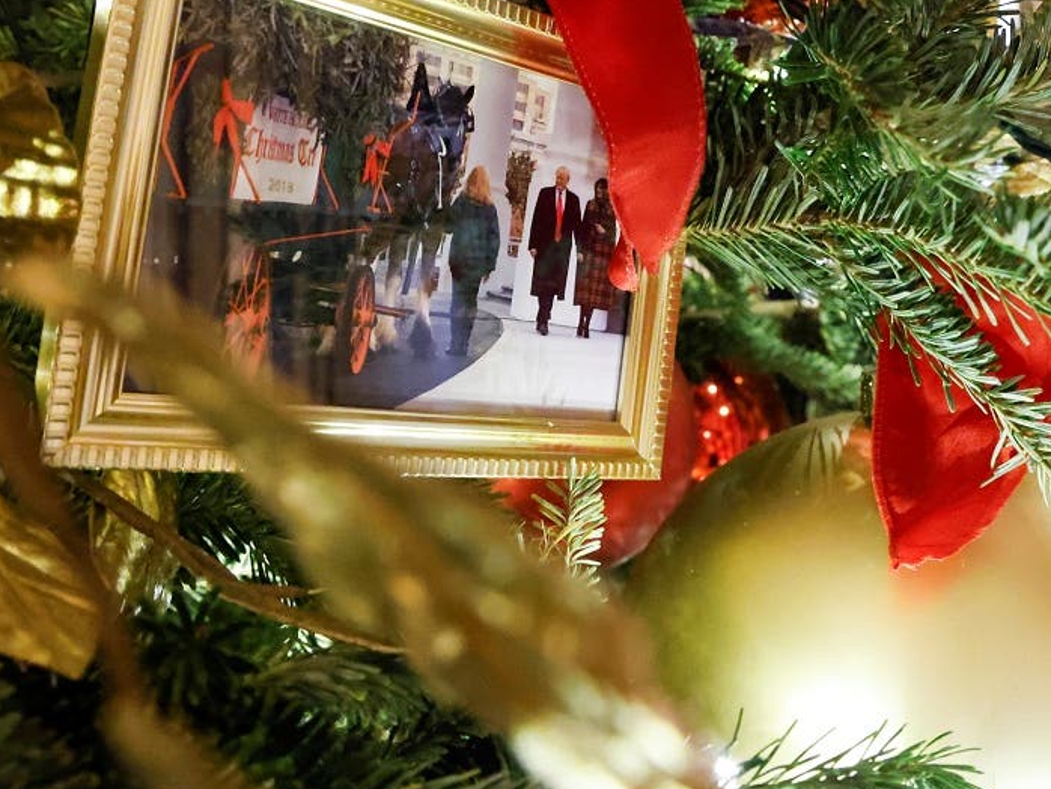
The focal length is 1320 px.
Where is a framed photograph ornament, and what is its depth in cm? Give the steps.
Pixel: (351, 208)
Edges: (97, 5), (660, 453)
Size in pixels = √((660 − 97)² + (453 − 5)²) = 719 px
Actual size ≈ 17.2 cm
Distance from the camera = focal length × actual size / size in pixels = 1320 × 17.2 / 719 = 31.6 cm
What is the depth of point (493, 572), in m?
0.176
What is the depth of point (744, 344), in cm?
59.7
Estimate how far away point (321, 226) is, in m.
0.310
